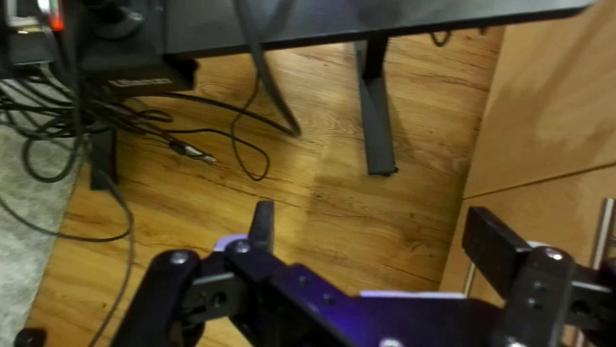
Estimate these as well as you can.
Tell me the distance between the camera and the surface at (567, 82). ~548 mm
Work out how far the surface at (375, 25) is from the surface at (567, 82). ~441 mm
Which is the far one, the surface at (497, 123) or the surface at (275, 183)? the surface at (275, 183)
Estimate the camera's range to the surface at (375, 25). ~280 mm
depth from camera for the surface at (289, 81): ~1050 mm
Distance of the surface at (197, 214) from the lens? ~1018 mm
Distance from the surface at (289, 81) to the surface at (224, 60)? ~210 mm
